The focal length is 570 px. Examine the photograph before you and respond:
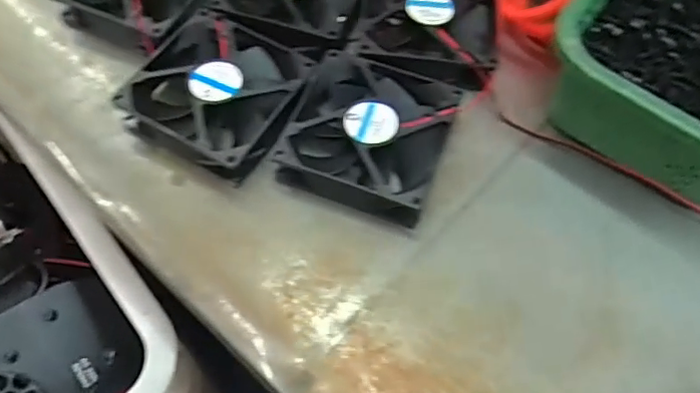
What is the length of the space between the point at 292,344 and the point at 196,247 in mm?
82

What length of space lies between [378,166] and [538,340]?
12.8 cm

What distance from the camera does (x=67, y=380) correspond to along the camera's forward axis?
450 mm

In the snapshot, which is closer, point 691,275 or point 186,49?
point 691,275

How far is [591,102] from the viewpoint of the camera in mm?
348

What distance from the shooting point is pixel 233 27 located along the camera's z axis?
1.225ft

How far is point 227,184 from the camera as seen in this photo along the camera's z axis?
1.125 ft

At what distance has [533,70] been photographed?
15.75 inches

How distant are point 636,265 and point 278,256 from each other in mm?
205

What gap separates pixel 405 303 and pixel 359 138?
0.099 m

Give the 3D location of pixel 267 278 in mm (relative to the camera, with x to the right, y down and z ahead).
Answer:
(-45, 45, 312)

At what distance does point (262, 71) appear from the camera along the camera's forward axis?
0.361 m

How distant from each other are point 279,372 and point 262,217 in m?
0.090

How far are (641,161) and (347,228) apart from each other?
183 millimetres

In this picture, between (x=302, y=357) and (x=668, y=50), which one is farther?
(x=668, y=50)

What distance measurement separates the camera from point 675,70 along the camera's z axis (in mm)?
348

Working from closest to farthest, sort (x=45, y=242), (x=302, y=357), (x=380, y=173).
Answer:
(x=302, y=357)
(x=380, y=173)
(x=45, y=242)

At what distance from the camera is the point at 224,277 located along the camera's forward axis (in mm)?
314

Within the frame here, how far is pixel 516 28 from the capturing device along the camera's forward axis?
0.410m

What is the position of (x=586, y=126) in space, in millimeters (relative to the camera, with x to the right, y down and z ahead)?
(149, -44, 359)

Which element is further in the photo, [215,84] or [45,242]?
[45,242]

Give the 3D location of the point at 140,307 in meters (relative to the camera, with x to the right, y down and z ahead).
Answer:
(-0.142, 0.075, 0.385)

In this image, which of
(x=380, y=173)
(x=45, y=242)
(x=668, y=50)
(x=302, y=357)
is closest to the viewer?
(x=302, y=357)
